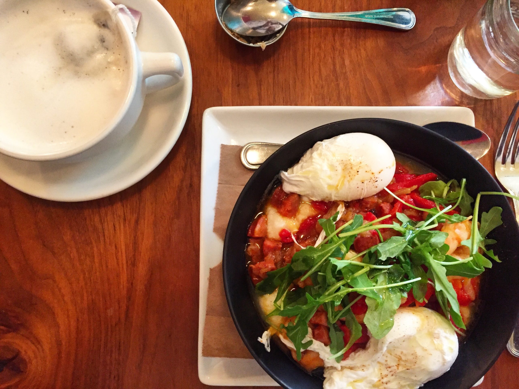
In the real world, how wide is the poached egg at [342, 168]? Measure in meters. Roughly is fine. About 0.04 metres, judging by the image.
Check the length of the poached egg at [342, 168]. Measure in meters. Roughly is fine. My estimate is 0.08 metres.
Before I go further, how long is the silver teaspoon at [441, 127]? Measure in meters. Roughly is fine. Best guess, 0.19 metres.
